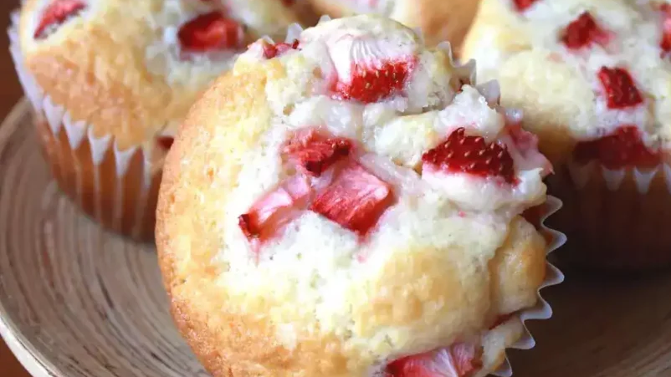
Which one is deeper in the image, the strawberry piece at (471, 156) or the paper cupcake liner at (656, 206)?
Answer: My answer is the paper cupcake liner.
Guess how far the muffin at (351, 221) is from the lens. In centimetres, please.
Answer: 22.8 cm from the camera.
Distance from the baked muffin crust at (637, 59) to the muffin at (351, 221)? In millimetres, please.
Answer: I'd say 77 mm.
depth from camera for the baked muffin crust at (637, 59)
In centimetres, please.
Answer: Maybe 26.9 cm.
